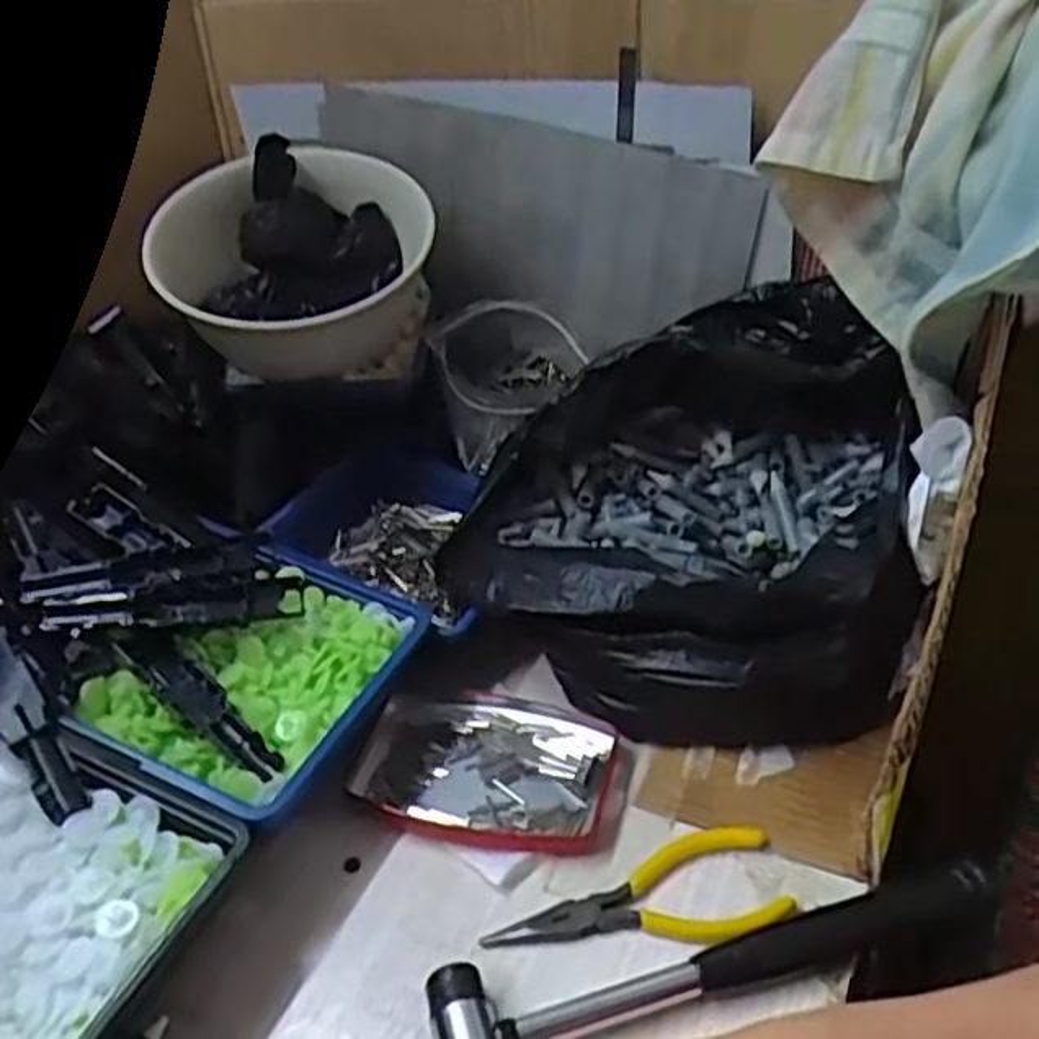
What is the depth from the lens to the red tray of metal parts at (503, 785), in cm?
48.3
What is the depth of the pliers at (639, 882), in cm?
41.8
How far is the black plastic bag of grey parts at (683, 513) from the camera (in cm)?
54.5
